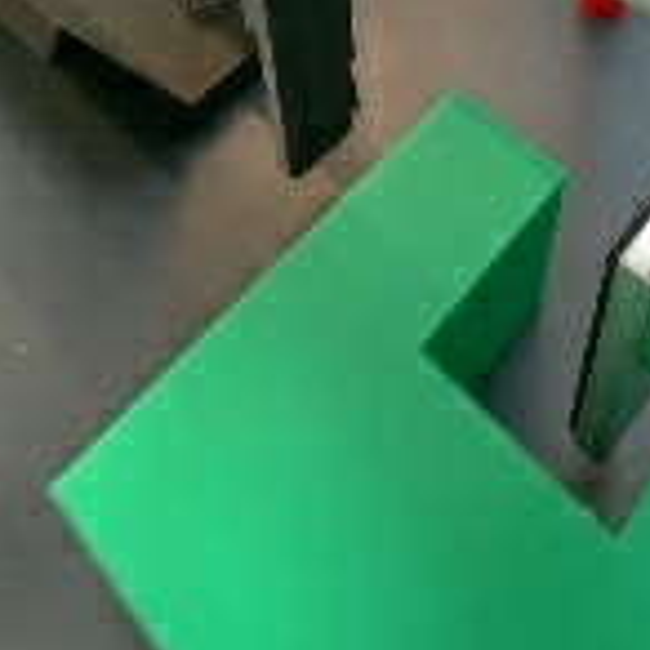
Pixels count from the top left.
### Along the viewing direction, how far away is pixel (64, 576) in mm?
138 mm

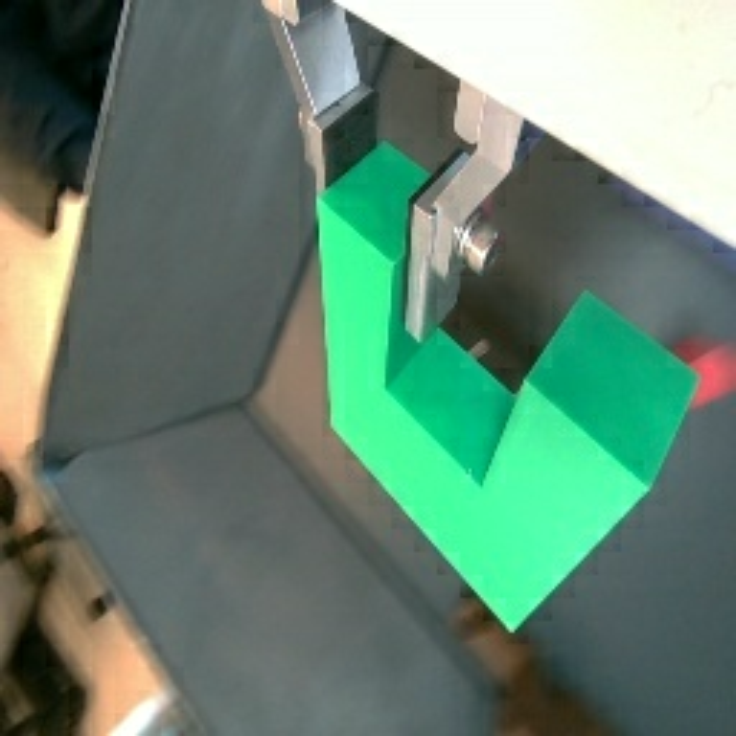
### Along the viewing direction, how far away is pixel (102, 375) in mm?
478 mm

